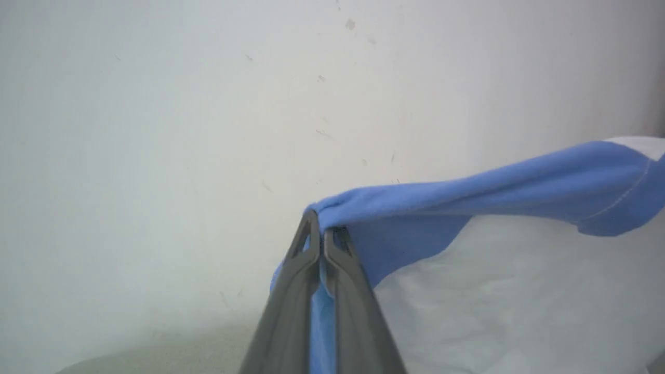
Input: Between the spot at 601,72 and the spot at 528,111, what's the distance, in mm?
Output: About 239 millimeters apart.
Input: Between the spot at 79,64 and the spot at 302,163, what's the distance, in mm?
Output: About 397 millimeters apart.
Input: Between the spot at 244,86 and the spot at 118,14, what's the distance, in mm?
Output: About 219 millimeters apart.
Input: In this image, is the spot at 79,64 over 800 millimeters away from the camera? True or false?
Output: false
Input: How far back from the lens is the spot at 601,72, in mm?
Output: Estimated at 582 millimeters.
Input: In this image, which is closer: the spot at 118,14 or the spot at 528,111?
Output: Closer: the spot at 118,14
